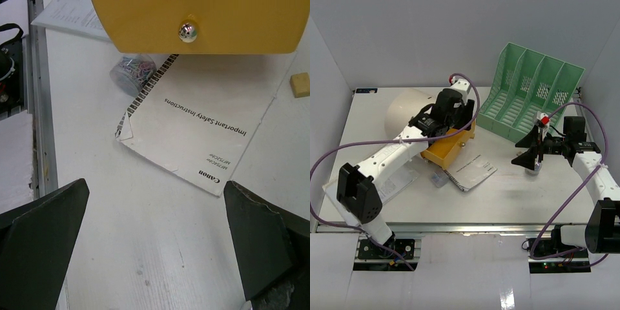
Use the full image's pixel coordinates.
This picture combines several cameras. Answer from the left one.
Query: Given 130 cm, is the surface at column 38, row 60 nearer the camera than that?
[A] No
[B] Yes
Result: B
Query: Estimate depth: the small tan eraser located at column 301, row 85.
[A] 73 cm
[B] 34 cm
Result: B
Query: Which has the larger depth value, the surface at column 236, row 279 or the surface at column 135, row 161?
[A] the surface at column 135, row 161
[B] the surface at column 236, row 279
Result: A
